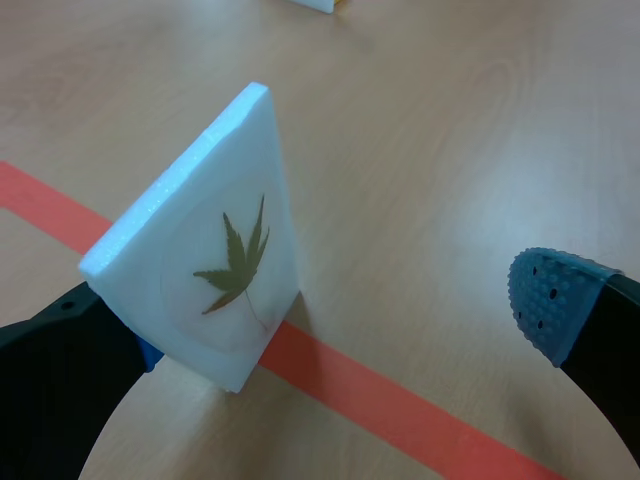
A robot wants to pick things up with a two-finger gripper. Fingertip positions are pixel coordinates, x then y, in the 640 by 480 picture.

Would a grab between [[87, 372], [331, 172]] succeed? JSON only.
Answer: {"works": true}

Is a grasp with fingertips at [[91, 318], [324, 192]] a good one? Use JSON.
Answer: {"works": true}

